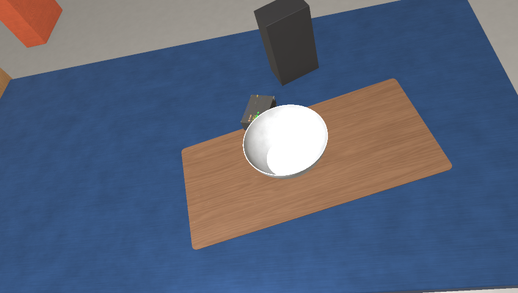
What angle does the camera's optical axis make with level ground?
53 degrees.
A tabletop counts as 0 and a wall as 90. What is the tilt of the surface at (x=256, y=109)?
0 degrees.
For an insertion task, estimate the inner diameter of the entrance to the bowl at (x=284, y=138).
21.2 centimetres.
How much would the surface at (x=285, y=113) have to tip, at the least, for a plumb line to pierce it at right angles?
69 degrees.
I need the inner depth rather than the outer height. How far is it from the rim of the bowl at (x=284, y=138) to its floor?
8.6 centimetres.
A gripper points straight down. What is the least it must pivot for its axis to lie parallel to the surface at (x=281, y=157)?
90 degrees.
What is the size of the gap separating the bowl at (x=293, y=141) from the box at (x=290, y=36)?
16.1 centimetres.
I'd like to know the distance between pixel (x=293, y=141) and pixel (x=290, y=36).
29.4 centimetres.
